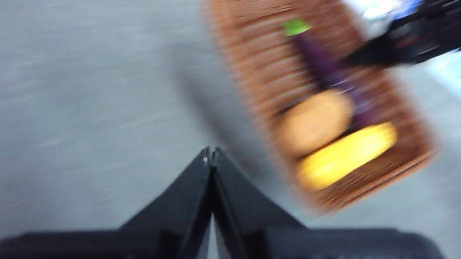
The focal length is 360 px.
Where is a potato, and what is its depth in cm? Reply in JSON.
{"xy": [319, 119], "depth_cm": 42.3}
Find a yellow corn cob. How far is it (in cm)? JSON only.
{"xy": [328, 165], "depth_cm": 40.2}
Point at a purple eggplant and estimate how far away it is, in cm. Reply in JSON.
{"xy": [328, 71], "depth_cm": 48.3}
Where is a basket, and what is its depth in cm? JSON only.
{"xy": [250, 9], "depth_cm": 52.6}
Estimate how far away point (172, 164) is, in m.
0.52
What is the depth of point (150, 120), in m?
0.56
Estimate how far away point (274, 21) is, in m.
0.54
